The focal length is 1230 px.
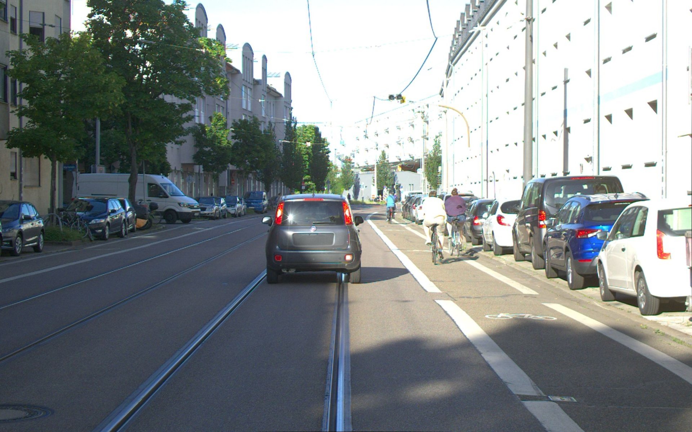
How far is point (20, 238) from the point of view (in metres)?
32.2

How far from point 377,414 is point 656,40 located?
78.4 ft

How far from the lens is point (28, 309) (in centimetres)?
1609

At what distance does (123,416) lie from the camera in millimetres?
8343

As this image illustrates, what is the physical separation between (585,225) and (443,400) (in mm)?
11564

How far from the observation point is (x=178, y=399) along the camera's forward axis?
30.0ft

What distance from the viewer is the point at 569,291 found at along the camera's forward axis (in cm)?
2010

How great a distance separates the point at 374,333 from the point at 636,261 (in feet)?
16.0

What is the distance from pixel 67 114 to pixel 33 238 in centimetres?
909

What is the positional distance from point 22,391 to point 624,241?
10.2m

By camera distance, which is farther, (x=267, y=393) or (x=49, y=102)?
(x=49, y=102)

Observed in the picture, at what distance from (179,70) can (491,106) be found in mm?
21268

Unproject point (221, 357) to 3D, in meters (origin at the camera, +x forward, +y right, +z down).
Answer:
(11.25, -1.11, 1.32)

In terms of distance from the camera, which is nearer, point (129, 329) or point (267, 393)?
point (267, 393)

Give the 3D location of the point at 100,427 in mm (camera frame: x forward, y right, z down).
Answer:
(8004, -1575, 1392)

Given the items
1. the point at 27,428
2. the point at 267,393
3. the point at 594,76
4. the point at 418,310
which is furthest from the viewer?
the point at 594,76

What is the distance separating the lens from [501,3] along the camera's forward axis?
201 ft

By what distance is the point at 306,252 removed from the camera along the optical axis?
1988 cm

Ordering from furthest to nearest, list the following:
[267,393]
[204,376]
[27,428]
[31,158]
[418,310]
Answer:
[31,158] → [418,310] → [204,376] → [267,393] → [27,428]

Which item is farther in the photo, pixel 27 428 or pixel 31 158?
pixel 31 158

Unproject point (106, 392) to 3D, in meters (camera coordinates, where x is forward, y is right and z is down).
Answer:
(9.34, -1.80, 1.36)

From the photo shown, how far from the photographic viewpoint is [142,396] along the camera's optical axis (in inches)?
361

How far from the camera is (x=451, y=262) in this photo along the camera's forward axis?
27582 mm
